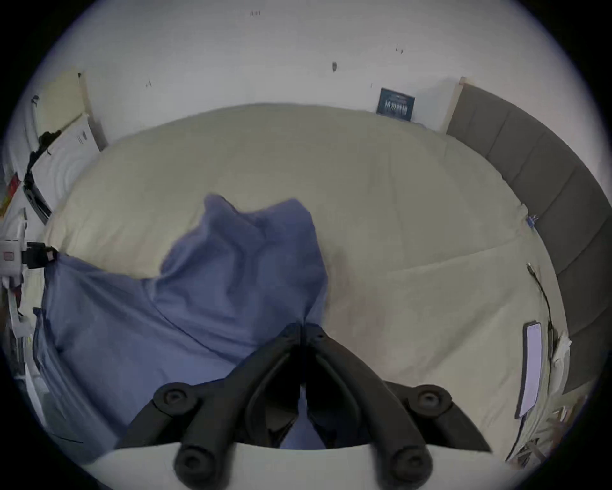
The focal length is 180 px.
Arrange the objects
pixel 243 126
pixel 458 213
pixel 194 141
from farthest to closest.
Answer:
pixel 243 126
pixel 194 141
pixel 458 213

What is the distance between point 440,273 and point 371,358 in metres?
0.12

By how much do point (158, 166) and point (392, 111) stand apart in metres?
0.94

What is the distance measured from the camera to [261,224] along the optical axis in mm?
195

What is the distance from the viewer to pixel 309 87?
60.0 cm

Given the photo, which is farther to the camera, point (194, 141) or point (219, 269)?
point (194, 141)

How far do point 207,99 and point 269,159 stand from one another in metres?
0.78

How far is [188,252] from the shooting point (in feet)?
0.54

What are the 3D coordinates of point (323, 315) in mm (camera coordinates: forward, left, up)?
(148, -15, -60)

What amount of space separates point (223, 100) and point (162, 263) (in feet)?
2.91

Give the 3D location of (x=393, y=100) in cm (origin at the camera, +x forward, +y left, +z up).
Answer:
(59.8, -40.7, 67.3)

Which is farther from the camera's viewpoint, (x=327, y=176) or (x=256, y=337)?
(x=327, y=176)

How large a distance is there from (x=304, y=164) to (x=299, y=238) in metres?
0.15

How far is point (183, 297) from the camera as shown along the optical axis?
0.14m

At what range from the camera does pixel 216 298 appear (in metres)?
0.15

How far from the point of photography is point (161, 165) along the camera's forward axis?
0.29 m

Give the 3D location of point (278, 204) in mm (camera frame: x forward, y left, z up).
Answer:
(215, 34, 50)

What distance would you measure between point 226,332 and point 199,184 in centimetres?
22.4

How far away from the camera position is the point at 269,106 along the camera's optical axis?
0.57 metres

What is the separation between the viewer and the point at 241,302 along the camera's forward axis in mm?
149

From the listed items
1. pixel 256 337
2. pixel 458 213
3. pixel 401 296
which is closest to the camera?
pixel 256 337

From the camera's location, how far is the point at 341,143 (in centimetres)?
33.1

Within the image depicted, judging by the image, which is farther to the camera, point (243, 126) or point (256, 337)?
point (243, 126)
